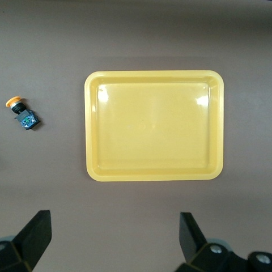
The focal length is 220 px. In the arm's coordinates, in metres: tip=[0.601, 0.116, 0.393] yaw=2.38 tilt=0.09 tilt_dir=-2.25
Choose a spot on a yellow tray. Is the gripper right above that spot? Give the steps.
Yellow tray: pixel (152, 75)
Going straight down, the gripper lands at: (127, 156)
Offset right in the picture ~ 0.063 m
Offset up in the picture ~ 0.197 m
Picture right, in the arm's axes = (cos(yaw), sin(yaw)) = (cos(2.38), sin(2.38)) = (-0.724, 0.690)
Picture up, in the arm's axes = (-sin(yaw), cos(yaw)) = (-0.690, -0.724)
Move = offset right * picture right + offset up * picture up = 0.063 * (-0.724, 0.690) + 0.197 * (-0.690, -0.724) = (-0.182, -0.099) m
Goal = tip + move = (0.601, 0.116) + (-0.182, -0.099) = (0.419, 0.017) m
Distance to move = sqrt((-0.182)**2 + (-0.099)**2) = 0.207 m
Lined up (within 0.02 m)? 0.207 >= 0.02, so no
